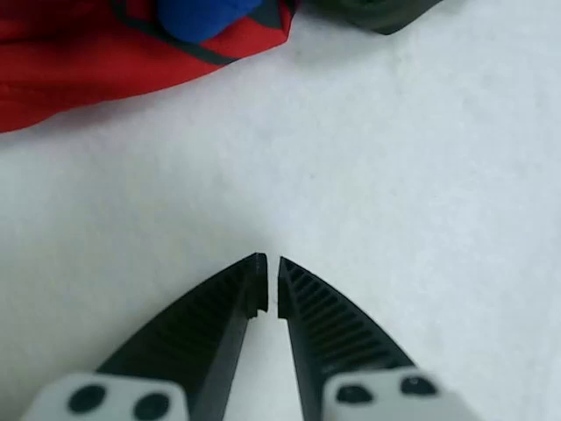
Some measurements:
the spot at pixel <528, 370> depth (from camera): 13.0 cm
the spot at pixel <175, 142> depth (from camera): 13.1 cm
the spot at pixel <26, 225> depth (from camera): 12.6 cm
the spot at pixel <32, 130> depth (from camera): 13.0 cm
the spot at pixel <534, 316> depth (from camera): 13.2 cm
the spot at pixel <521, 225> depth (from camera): 13.5 cm
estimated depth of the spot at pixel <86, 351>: 12.4 cm
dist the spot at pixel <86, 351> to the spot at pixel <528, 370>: 14.2 cm
